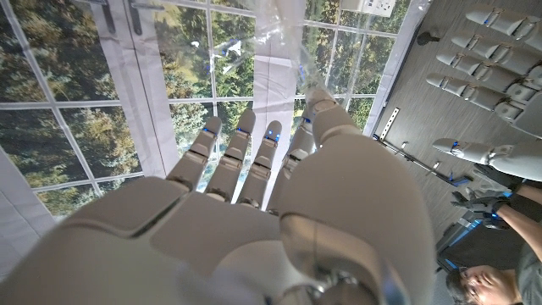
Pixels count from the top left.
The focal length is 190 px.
- nearest to cam (the surface at column 415, row 100|the surface at column 277, row 63): surface at column 277, row 63
- the surface at column 456, row 61 range from camera (centimeters): 26.2
- sensor-to-surface at column 399, row 124 distance (centimeters): 174.1
- depth of the surface at column 110, row 102 (centimeters): 43.9
